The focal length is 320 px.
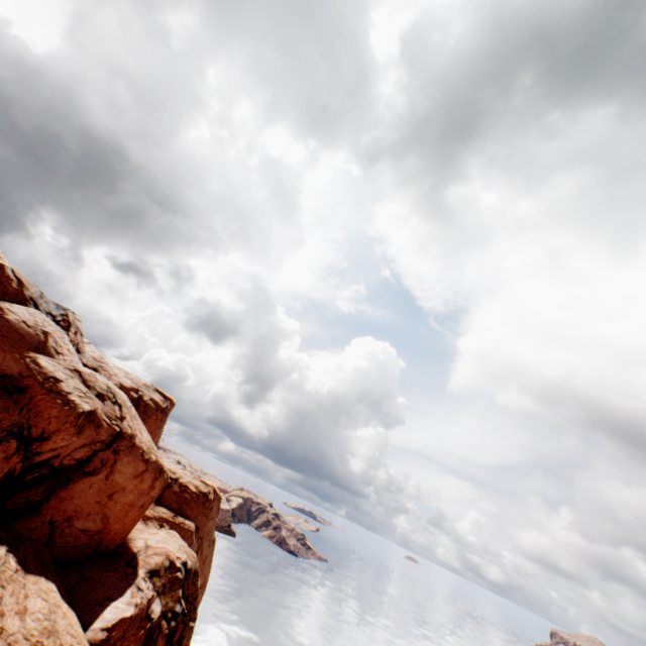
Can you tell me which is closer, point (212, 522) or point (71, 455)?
point (71, 455)

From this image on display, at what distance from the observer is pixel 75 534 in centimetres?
2531

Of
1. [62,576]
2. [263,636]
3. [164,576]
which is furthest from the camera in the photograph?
[263,636]

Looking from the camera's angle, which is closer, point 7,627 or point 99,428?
point 7,627

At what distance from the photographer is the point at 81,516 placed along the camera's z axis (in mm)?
25625

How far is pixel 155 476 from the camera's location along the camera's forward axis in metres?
31.0

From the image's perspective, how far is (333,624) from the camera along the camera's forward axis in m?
77.4

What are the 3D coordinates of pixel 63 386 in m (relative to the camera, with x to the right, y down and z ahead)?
(-19.80, 4.81, 24.61)

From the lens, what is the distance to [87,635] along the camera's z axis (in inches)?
782

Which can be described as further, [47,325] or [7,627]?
[47,325]

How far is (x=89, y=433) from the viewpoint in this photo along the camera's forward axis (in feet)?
82.3

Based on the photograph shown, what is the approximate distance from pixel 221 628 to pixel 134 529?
3690cm

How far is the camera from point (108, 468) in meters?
27.2

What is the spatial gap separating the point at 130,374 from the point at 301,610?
247ft

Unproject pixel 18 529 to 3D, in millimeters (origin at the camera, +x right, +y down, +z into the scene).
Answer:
(-21656, 14688, 22984)

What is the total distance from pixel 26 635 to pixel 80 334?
2350cm

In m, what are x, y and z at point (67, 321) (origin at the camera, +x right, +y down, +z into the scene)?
(-24.41, -0.14, 30.81)

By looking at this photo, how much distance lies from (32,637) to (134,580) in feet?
35.0

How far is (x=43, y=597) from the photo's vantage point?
58.0ft

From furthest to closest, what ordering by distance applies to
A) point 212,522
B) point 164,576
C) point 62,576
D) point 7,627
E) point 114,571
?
point 212,522, point 164,576, point 114,571, point 62,576, point 7,627

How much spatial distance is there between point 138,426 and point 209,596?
53.8 meters

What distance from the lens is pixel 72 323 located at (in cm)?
3119

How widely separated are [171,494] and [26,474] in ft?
89.3
